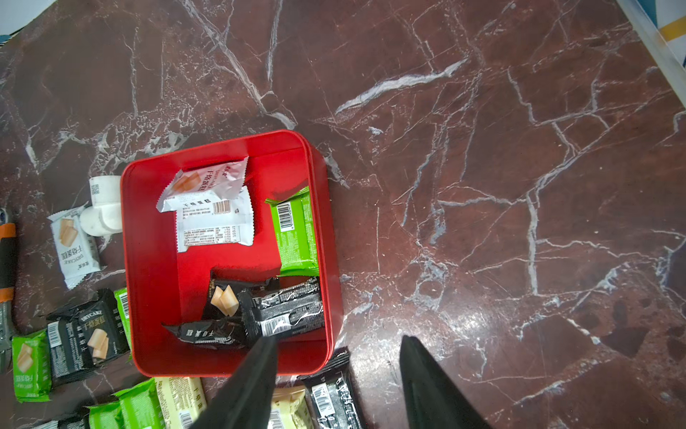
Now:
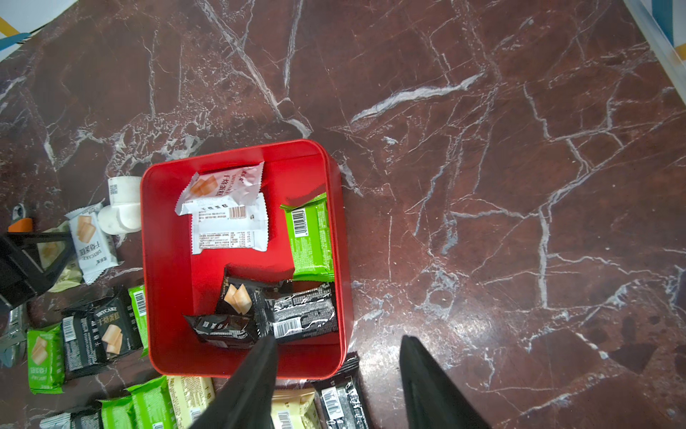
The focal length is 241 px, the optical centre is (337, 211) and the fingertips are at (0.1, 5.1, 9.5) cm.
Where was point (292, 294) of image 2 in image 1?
[278, 291]
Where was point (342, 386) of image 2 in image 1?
[333, 382]
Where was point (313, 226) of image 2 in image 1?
[299, 220]
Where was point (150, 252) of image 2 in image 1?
[133, 252]
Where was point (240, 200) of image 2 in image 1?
[223, 194]
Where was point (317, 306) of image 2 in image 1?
[306, 302]
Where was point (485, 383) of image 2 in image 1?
[478, 373]
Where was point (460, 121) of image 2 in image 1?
[445, 108]
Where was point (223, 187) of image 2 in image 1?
[206, 183]
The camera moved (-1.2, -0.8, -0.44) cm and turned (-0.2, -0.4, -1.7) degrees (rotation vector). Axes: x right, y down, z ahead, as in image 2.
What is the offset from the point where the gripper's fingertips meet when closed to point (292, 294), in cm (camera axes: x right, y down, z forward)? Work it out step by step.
Match in image 1: (278, 291)
Lens distortion: small
Without the rotation = (278, 291) rotated by (0.2, 0.4, 1.7) degrees = (278, 288)
Shift in x = 278 − 292 = -14 px
Pixels from centre = 278 − 337 = -59 px
Depth = (focal length × move right − pixels from centre × move ahead) / shift = (241 × (-1.2) − (-59) × (-0.44)) / (-14) = (-289.2 − 25.96) / (-14) = -315.16 / (-14) = 22.5 cm
Right of the camera ≈ -4.2 cm
Down from the camera ≈ 7.3 cm
From the fingertips = (right, down, depth) − fingertips = (-4.2, 7.3, 22.5) − (0.1, 5.1, 9.5) = (-4.3, 2.2, 13.0) cm
Would closing now pinch that exact spot? no
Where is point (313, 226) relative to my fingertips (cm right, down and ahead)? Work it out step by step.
Match in image 1: (299, 220)
Lens distortion: small, but non-square pixels can throw off triangulation
Depth ≈ 24.0 cm
Right of the camera = (x − centre x) × depth / focal length = (313 − 337) × 24.0 / 241 = -2.4 cm
Down from the camera = (y − centre y) × depth / focal length = (226 − 211) × 24.0 / 241 = 1.5 cm
From the fingertips = (right, down, depth) − fingertips = (-2.4, 1.5, 24.0) − (0.1, 5.1, 9.5) = (-2.5, -3.6, 14.5) cm
Would closing now pinch that exact spot? no
